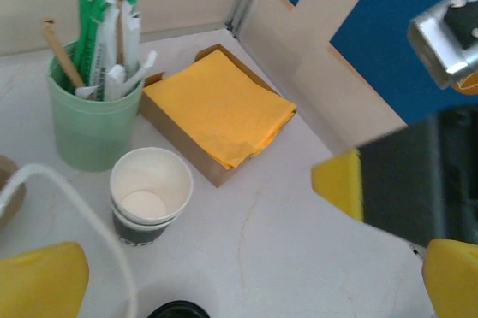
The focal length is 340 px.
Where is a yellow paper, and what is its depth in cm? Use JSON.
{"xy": [230, 114], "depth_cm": 59.1}
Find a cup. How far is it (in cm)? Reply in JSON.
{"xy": [92, 130], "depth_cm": 40.6}
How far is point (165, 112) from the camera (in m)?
0.520
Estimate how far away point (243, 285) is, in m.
0.467
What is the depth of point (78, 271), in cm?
9.1
